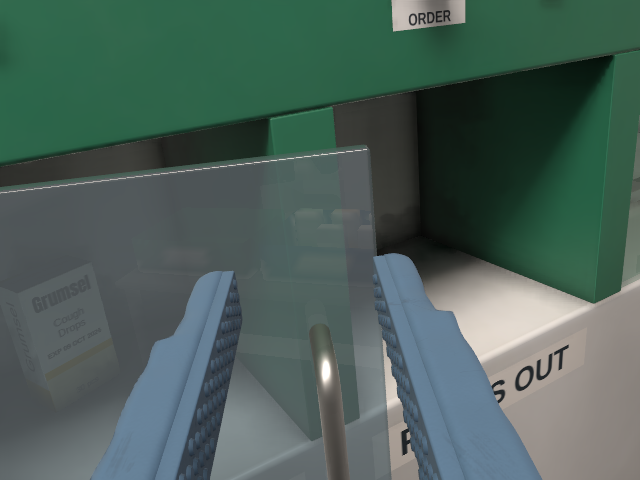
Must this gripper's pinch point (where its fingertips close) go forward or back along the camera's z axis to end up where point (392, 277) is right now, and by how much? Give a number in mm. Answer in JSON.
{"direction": "back", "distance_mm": 19}

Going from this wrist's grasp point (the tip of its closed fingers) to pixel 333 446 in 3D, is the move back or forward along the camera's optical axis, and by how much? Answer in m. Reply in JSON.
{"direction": "forward", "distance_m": 0.074}

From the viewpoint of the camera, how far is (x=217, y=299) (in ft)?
0.48

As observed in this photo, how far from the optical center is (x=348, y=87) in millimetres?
399

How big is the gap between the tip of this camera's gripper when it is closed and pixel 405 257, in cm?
3.1

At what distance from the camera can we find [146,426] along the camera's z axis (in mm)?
100

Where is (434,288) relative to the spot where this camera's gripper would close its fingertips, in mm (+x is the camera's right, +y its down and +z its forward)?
(149, 47, 544)

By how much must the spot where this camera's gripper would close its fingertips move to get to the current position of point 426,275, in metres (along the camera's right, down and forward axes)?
(0.146, 0.033, 0.581)

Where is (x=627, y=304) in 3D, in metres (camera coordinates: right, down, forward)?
(0.368, 0.077, 0.674)

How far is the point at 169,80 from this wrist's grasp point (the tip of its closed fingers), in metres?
0.22

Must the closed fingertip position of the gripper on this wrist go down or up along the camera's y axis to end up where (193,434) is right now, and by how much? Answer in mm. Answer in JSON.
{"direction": "down", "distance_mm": 21}

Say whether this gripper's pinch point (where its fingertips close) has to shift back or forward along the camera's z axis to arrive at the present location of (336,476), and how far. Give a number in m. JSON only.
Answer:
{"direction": "forward", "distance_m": 0.080}

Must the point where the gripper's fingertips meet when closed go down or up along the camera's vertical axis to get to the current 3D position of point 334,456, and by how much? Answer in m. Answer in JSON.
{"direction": "down", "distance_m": 0.079}

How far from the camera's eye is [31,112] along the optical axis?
303mm

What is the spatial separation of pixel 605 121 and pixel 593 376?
30.8 cm

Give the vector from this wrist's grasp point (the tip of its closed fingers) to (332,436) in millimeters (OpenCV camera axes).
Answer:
(9, 69, 72)

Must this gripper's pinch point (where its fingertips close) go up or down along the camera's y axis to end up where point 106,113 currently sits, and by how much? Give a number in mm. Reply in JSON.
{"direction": "up", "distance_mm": 87}

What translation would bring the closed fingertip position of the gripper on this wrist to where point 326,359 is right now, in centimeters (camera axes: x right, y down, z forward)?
(0.7, 3.6, 7.1)

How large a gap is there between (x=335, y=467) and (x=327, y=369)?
0.153 feet
